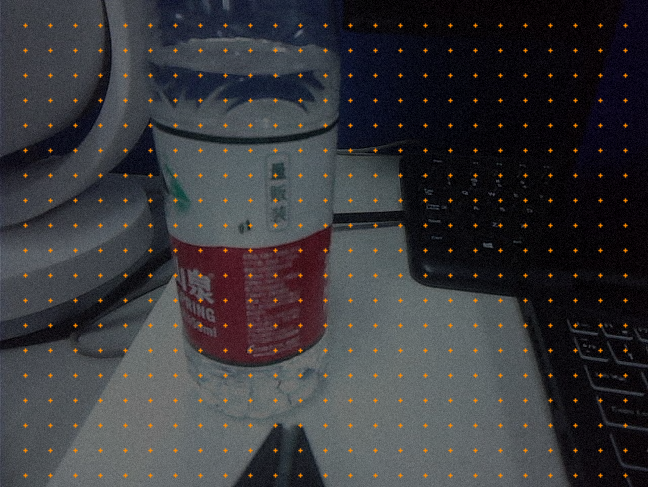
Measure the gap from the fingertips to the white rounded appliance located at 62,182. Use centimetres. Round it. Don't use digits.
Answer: Thirty centimetres.
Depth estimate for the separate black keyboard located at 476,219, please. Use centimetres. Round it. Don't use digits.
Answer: Thirty-one centimetres.
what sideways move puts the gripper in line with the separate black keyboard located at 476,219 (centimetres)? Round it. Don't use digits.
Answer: Ten centimetres to the right.
